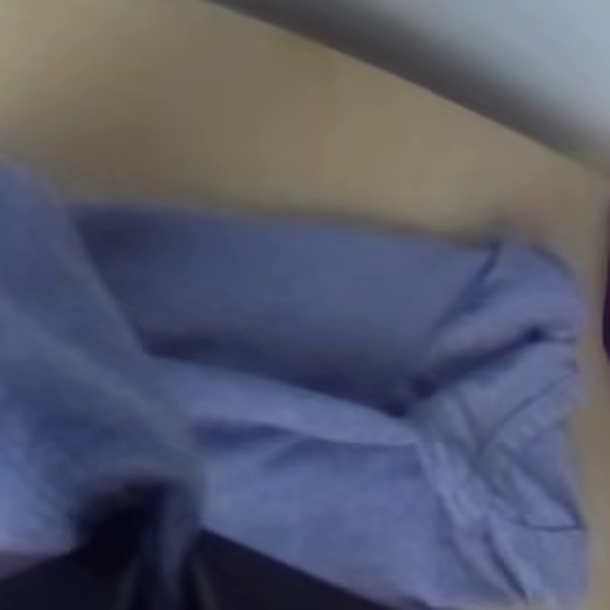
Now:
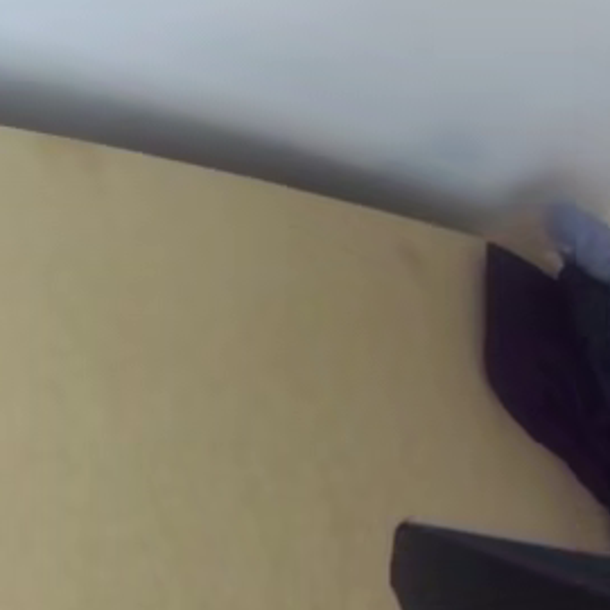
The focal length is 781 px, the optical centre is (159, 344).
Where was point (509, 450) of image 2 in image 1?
[608, 406]
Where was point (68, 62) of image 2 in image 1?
out of view
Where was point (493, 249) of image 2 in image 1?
out of view
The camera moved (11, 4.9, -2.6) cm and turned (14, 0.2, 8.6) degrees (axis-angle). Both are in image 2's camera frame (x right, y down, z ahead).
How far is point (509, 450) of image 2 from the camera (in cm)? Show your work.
Match in image 1: (608, 406)
Lens distortion: too large to triangulate
Depth ≈ 59.6 cm
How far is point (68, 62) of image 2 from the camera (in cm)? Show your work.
Match in image 1: out of view, so can't triangulate
Depth ≈ 55.0 cm
